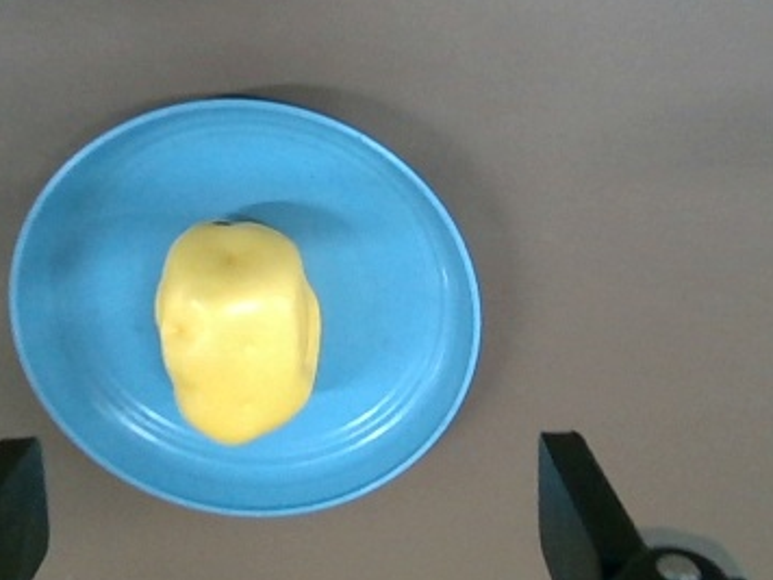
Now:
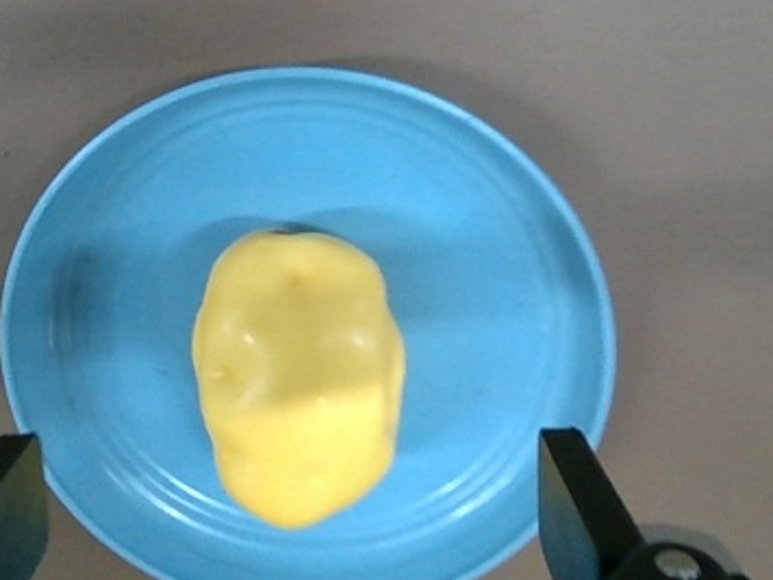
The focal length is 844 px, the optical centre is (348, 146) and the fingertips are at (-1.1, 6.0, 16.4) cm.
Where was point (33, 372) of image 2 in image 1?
[37, 332]
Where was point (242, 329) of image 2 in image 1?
[190, 297]
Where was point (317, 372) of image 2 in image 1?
[247, 329]
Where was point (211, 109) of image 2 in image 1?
[168, 128]
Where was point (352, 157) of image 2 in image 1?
[279, 162]
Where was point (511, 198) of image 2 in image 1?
[402, 196]
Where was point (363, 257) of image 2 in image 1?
[285, 241]
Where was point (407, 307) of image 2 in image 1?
[323, 277]
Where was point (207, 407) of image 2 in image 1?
[167, 355]
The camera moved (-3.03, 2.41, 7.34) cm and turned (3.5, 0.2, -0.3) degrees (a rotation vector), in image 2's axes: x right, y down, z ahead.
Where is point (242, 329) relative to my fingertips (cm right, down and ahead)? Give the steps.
Same point in image 1: (190, 297)
Lens distortion: small
Without the rotation = (190, 297) rotated by (-3.5, -0.2, 0.3) degrees = (184, 350)
Disparity in x = 184 − 242 = -58 px
Pixels from centre = 184 − 348 = -164 px
Depth = (focal length × move right − pixels from centre × move ahead) ÷ disparity = (844 × (-3.03) − (-164) × 7.34) ÷ (-58) = (-2557.32 − (-1203.76)) ÷ (-58) = -1353.56 ÷ (-58) = 23.3 cm
Right of the camera = (x − centre x) × depth ÷ focal length = (242 − 348) × 23.3 ÷ 844 = -2.9 cm
Down from the camera = (y − centre y) × depth ÷ focal length = (329 − 146) × 23.3 ÷ 844 = 5.1 cm
From the fingertips = (right, down, depth) − fingertips = (-2.9, 5.1, 23.3) − (-1.1, 6.0, 16.4) = (-1.8, -0.9, 6.9) cm
Would closing now pinch that exact spot? no
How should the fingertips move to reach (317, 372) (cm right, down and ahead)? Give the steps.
Same point in image 1: (247, 329)
Lens distortion: small
Without the rotation = (247, 329) rotated by (-3.5, -0.2, 0.3) degrees = (241, 383)
Disparity in x = 241 − 317 = -76 px
Pixels from centre = 241 − 348 = -107 px
Depth = (focal length × move right − pixels from centre × move ahead) ÷ disparity = (844 × (-3.03) − (-107) × 7.34) ÷ (-76) = (-2557.32 − (-785.38)) ÷ (-76) = -1771.94 ÷ (-76) = 23.3 cm
Right of the camera = (x − centre x) × depth ÷ focal length = (317 − 348) × 23.3 ÷ 844 = -0.9 cm
Down from the camera = (y − centre y) × depth ÷ focal length = (372 − 146) × 23.3 ÷ 844 = 6.2 cm
From the fingertips = (right, down, depth) − fingertips = (-0.9, 6.2, 23.3) − (-1.1, 6.0, 16.4) = (0.2, 0.2, 6.9) cm
Would closing now pinch that exact spot? no
